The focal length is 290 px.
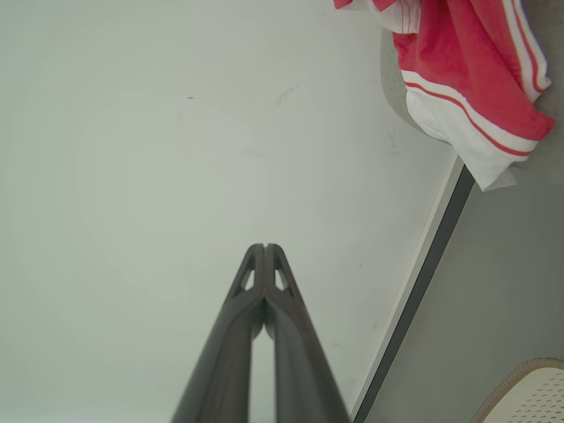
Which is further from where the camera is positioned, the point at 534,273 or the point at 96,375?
the point at 96,375

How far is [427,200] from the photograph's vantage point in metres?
0.632

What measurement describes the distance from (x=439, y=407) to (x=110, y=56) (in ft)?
3.267

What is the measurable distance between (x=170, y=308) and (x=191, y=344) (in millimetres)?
135

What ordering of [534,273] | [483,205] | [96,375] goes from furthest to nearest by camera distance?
[96,375], [483,205], [534,273]

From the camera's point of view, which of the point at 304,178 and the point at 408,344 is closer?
the point at 304,178

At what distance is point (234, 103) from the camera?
52.1cm

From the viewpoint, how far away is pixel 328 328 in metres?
0.753

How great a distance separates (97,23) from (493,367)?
3.048 feet

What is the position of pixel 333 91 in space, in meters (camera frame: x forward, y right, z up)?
(0.529, 0.089, 0.213)

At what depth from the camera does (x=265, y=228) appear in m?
0.623

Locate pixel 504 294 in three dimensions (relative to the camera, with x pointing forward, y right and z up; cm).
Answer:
(53.7, 42.3, -15.6)

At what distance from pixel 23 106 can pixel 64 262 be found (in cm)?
32.9

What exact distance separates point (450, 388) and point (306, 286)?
0.399 m

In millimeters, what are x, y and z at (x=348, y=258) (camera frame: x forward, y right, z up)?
(671, 154, -110)

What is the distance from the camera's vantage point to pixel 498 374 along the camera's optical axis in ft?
1.698

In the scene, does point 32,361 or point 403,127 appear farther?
point 32,361

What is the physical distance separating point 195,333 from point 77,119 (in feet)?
1.819

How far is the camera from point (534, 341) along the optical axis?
1.518 feet

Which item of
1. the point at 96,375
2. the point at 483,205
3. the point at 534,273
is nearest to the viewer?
the point at 534,273

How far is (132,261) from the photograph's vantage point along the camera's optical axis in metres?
0.620

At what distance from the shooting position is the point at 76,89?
1.572 feet

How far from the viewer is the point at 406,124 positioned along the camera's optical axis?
56.4 cm
